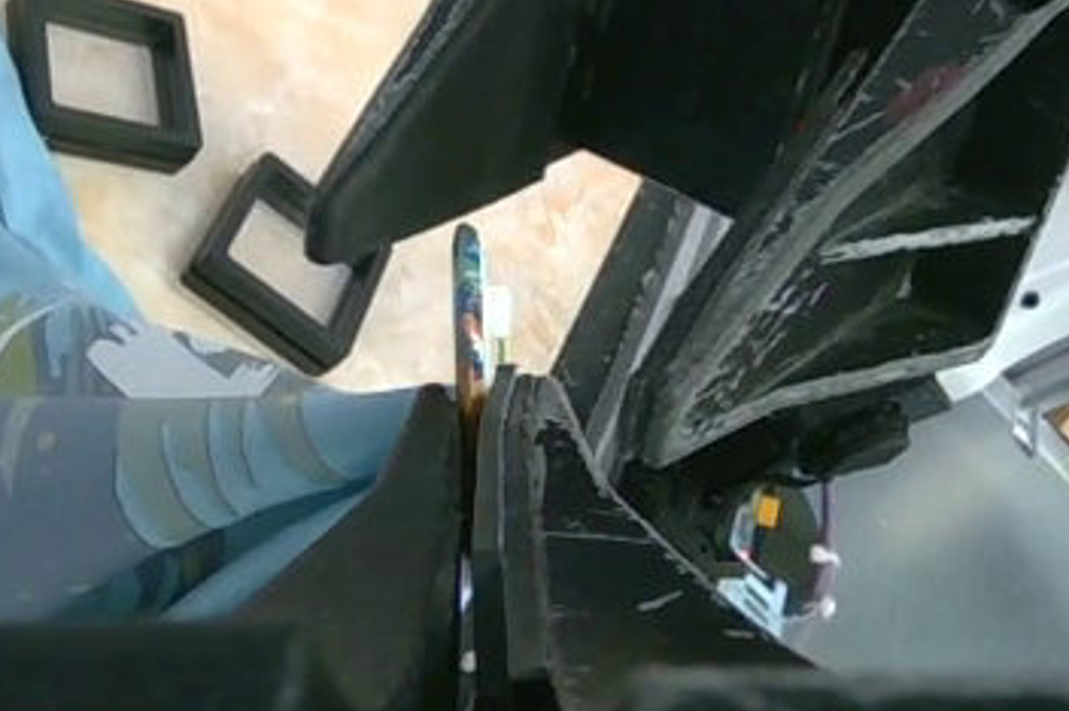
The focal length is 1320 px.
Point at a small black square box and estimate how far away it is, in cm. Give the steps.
Pixel: (50, 1)
Endpoints: (13, 57), (195, 92)
Size in the image = √((195 - 13)² + (92 - 57)²) = 185 px
Physical size ≈ 7.4 cm
Depth = focal length · physical size / size in the image = 1320 · 7.4 / 185 = 52.8 cm
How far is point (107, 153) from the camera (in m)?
0.512
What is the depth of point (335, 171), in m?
0.195
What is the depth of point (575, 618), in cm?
8.1
